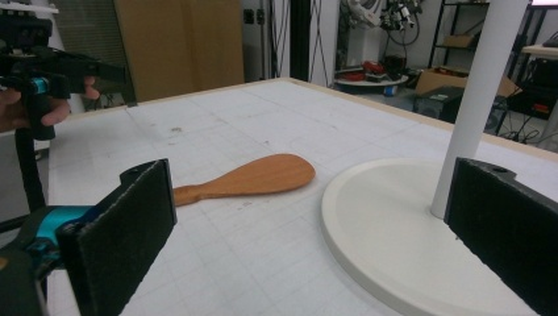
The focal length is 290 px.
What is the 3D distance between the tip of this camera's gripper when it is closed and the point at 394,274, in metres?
0.124

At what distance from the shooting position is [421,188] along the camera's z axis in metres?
0.275

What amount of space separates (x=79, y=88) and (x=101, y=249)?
0.407 metres

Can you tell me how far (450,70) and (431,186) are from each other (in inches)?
103.47

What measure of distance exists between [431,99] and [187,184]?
156.1cm

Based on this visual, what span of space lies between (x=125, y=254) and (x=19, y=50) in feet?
1.326

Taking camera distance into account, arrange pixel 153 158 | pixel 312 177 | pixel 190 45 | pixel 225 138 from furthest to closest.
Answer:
pixel 190 45, pixel 225 138, pixel 153 158, pixel 312 177

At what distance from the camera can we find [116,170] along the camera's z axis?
34.6 centimetres

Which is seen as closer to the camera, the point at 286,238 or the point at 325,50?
the point at 286,238

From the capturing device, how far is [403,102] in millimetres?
2574

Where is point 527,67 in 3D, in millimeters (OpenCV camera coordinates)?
(1990, -719, 2278)

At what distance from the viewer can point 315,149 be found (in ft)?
1.271

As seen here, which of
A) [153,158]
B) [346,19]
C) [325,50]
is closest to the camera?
[153,158]

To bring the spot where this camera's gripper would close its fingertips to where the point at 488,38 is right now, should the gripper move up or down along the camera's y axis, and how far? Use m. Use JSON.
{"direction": "up", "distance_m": 0.082}

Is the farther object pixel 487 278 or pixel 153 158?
pixel 153 158

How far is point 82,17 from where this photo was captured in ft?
6.764

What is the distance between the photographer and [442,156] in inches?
14.19

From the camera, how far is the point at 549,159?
13.58 inches

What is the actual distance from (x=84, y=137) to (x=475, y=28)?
3.239 meters

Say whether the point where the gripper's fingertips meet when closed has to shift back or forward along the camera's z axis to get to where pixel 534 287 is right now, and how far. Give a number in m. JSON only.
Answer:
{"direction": "back", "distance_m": 0.053}

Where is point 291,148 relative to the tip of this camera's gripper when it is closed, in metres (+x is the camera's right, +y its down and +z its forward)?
(0.008, -0.019, 0.280)

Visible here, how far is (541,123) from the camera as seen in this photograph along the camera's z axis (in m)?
2.113

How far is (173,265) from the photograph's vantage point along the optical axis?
21.5 cm

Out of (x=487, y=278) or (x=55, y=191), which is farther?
(x=55, y=191)

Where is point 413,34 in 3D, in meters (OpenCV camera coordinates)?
(1.412, -1.282, 2.973)

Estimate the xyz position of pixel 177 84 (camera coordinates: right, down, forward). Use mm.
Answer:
(-673, -480, 1887)

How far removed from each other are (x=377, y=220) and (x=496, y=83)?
0.424 feet
